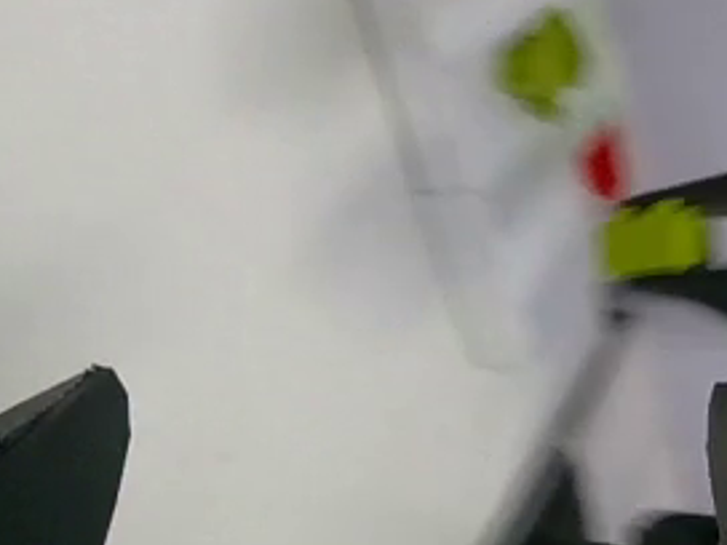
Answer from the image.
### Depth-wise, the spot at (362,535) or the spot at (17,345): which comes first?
The spot at (17,345).

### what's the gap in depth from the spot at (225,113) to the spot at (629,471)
35.4 cm.

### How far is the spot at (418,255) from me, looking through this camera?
61.5 cm.

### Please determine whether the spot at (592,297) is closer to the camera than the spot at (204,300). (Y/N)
N.

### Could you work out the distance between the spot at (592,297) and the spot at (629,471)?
15.3 cm.

